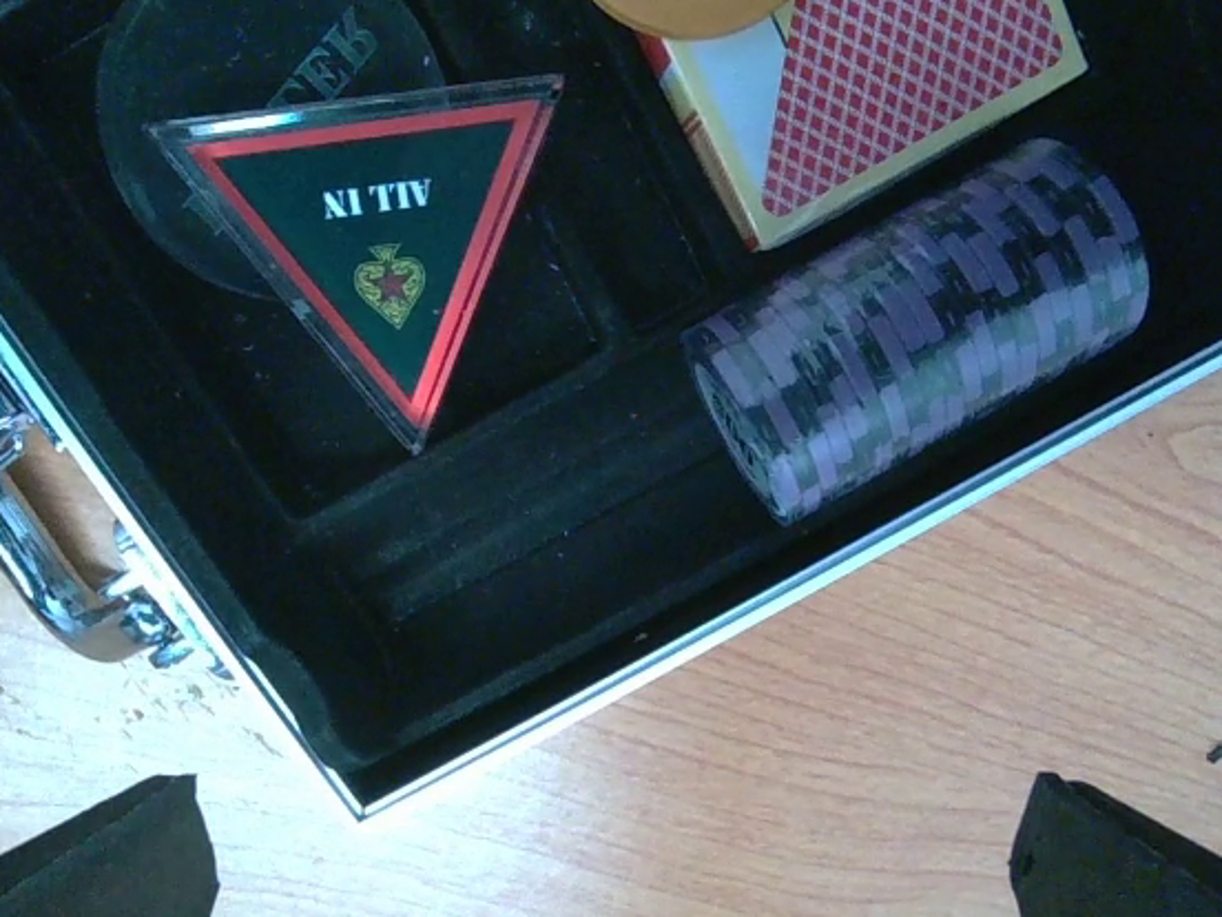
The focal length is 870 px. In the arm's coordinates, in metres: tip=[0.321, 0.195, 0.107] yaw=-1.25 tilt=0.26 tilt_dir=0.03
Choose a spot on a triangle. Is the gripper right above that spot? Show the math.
Triangle: pixel (370, 209)
Where the gripper would land: (589, 619)
Offset right in the picture ≈ -0.038 m
Offset up in the picture ≈ 0.075 m
Picture right, in the arm's axes = (cos(yaw), sin(yaw)) = (cos(-1.25), sin(-1.25)) = (0.315, -0.949)
Picture up, in the arm's axes = (-sin(yaw), cos(yaw)) = (0.949, 0.315)
Move = offset right × picture right + offset up × picture up = -0.038 × (0.315, -0.949) + 0.075 × (0.949, 0.315) = (0.059, 0.060) m
New position = tip + move = (0.321, 0.195) + (0.059, 0.060) = (0.380, 0.255) m
Length of the move = √(0.059² + 0.060²) = 0.084 m
Lined up (within 0.02 m)? 0.084 ≥ 0.02, so no
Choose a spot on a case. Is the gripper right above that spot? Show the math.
Case: pixel (435, 608)
Where the gripper would land: (589, 619)
Offset right in the picture ≈ -0.033 m
Offset up in the picture ≈ -0.004 m
Picture right, in the arm's axes = (cos(yaw), sin(yaw)) = (cos(-1.25), sin(-1.25)) = (0.315, -0.949)
Picture up, in the arm's axes = (-sin(yaw), cos(yaw)) = (0.949, 0.315)
Move = offset right × picture right + offset up × picture up = -0.033 × (0.315, -0.949) + (-0.004) × (0.949, 0.315) = (-0.014, 0.030) m
New position = tip + move = (0.321, 0.195) + (-0.014, 0.030) = (0.307, 0.225) m
Length of the move = √((-0.014)² + 0.030²) = 0.033 m
Lined up (within 0.02 m)? 0.033 ≥ 0.02, so no
